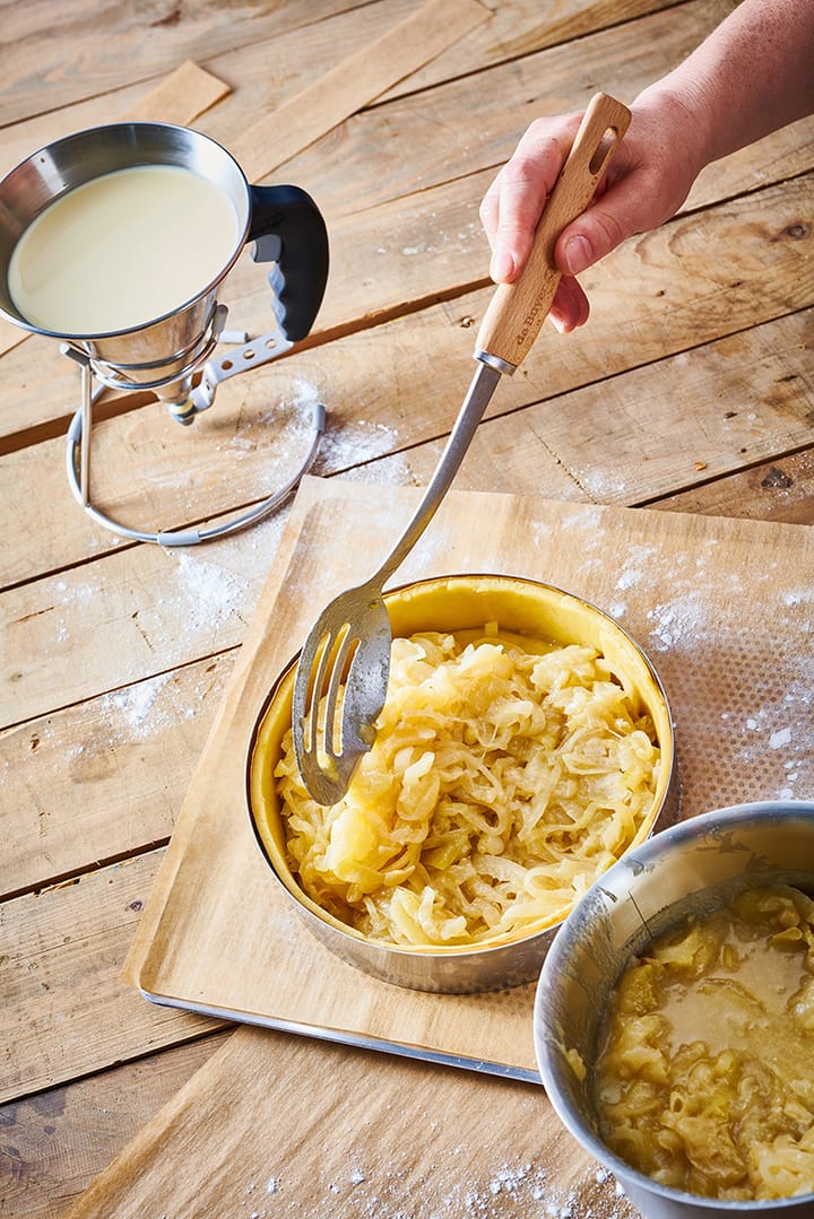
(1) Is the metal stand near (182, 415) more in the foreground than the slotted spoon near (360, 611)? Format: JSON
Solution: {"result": false}
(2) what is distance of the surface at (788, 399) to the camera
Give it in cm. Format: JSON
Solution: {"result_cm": 95.1}
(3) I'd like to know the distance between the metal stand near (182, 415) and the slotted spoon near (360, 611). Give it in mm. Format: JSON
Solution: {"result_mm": 214}
